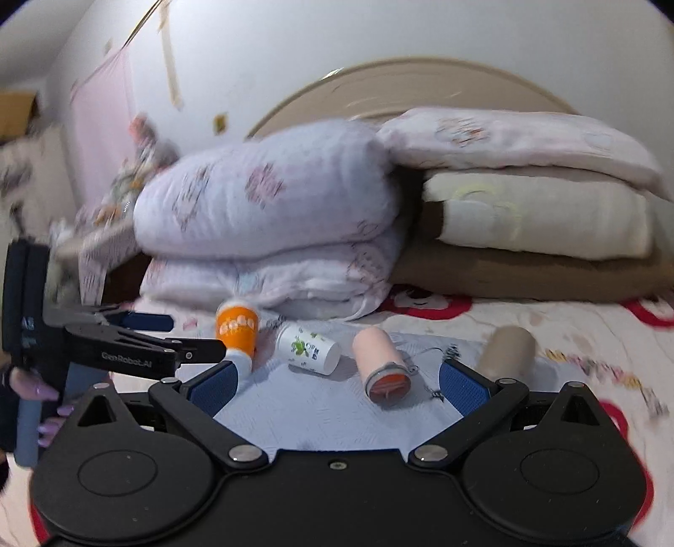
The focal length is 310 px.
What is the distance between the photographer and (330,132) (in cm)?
50.8

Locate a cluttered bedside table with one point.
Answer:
[93, 236]

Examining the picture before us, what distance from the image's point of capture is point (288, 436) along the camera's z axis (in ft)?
1.232

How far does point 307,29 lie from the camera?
0.824 m

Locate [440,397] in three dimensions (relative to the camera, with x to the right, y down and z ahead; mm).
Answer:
(137, 141, 389)

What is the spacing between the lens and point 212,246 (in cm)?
61.9

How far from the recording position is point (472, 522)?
3.5cm

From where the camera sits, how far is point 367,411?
1.296ft

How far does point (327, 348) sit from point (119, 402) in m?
0.386

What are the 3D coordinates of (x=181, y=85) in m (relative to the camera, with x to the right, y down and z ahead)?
(-0.745, -0.987, 1.115)

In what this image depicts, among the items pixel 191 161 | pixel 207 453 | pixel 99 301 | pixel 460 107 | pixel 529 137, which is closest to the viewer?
pixel 207 453

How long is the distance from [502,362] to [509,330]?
6.2 cm

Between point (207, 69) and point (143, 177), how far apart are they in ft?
1.905

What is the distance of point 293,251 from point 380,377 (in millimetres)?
321

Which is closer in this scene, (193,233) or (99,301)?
(193,233)

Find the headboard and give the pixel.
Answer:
(421,83)

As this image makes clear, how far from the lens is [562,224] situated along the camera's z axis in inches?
17.63

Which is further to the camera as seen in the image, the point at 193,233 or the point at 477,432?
the point at 193,233

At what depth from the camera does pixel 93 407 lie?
0.063 meters
